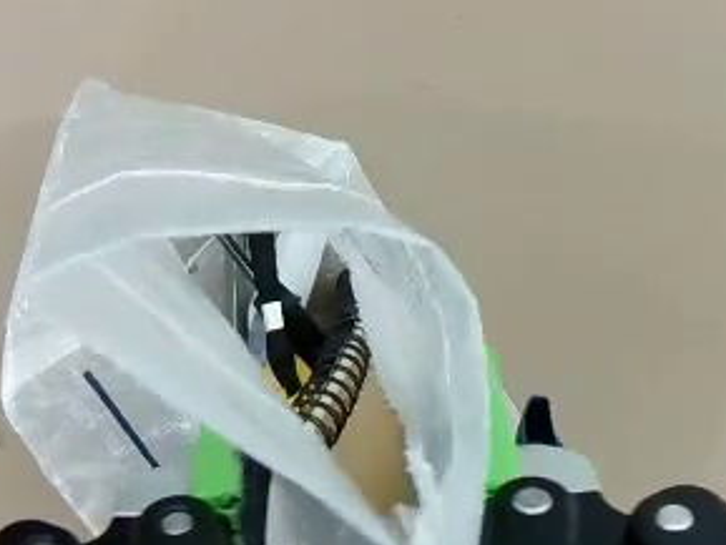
Prompt: Between the surface at 41,46 and the surface at 707,86, which is at greater depth?
Response: The surface at 707,86

Prompt: I'd like the distance from the camera to the surface at 167,64.
Response: 349 mm

Prompt: Depth ordering question: the surface at 242,501 in front of the surface at 651,164 relative to the camera? Answer yes or no.
Response: Yes

Prompt: distance camera the surface at 114,31
Response: 340 mm

